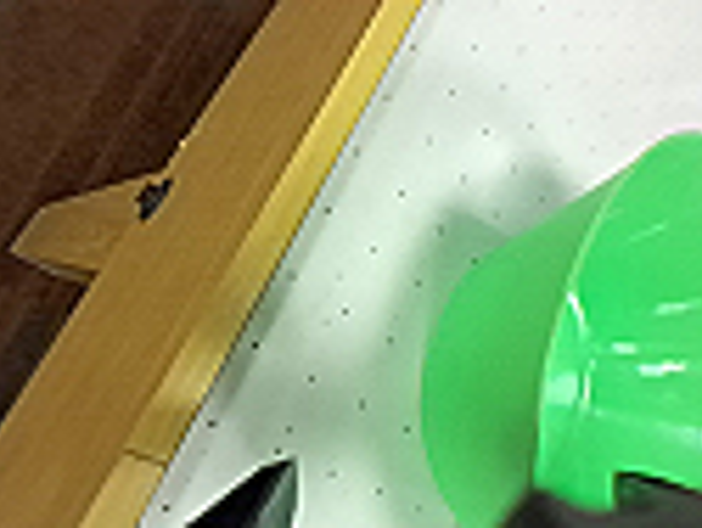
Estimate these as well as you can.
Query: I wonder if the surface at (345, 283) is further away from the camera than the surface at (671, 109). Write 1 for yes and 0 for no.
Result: 0
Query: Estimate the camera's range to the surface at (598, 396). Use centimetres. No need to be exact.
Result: 26
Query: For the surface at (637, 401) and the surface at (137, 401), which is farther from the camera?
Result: surface at (637, 401)
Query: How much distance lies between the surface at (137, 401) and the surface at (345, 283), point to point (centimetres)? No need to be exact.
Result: 8
